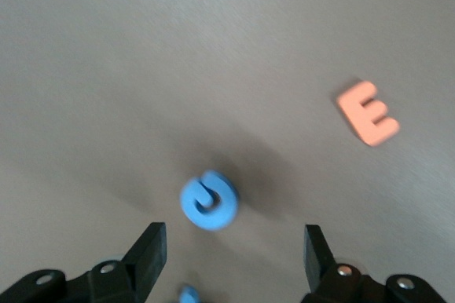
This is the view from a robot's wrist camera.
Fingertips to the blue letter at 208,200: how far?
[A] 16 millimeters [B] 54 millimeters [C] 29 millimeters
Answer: C
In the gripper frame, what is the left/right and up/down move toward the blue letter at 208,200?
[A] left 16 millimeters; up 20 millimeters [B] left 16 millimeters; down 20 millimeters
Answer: A
